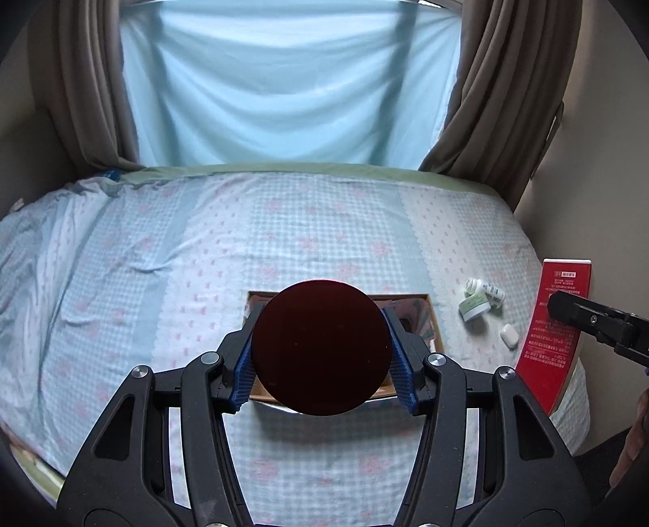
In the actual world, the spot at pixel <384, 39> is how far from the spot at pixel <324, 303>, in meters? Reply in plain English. The actual distance between the spot at pixel <384, 39> and the spot at pixel <324, 303> is close to 0.931 m.
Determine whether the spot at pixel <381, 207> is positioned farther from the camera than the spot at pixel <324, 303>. yep
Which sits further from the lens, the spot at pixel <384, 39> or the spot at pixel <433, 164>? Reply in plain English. Of the spot at pixel <433, 164> and the spot at pixel <384, 39>, the more remote from the camera is the spot at pixel <433, 164>.
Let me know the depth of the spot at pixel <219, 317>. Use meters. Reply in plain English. The spot at pixel <219, 317> lies at roughly 0.441 m from the camera.
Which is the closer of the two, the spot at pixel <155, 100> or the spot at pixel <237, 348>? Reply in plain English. Looking at the spot at pixel <155, 100> and the spot at pixel <237, 348>, what sits nearer the lens is the spot at pixel <237, 348>.
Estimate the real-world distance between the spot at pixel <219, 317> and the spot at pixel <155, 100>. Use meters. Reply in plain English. The distance from the spot at pixel <219, 317> to the spot at pixel <155, 100> is 0.911 m.
